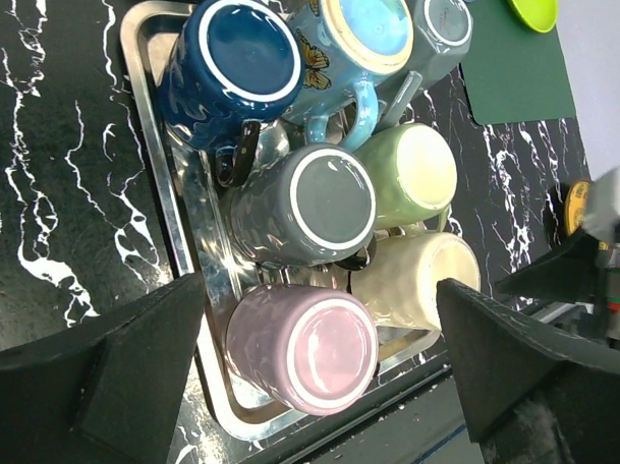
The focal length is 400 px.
Q: Should the camera pan left to bring the green mug at (408,160) to the centre of the shot?
A: no
Q: After mirroring the image left-to-right, would the dark grey mug at (303,208) sit to the right or left of the green mug at (408,160)?
A: right
